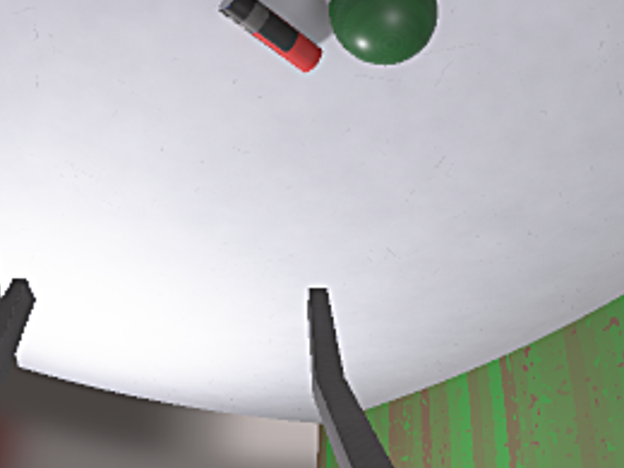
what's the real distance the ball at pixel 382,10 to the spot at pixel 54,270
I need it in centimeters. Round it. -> Roughly 54 centimeters.
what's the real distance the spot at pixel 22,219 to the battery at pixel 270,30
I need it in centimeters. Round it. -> Roughly 37 centimeters.
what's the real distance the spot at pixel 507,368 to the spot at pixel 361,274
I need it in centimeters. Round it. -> Roughly 45 centimeters.
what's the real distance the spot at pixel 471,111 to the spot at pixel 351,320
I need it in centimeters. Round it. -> Roughly 40 centimeters.
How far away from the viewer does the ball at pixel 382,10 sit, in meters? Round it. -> I'd say 0.22 meters.
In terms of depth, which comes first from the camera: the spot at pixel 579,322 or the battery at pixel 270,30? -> Pretty sure it's the battery at pixel 270,30.
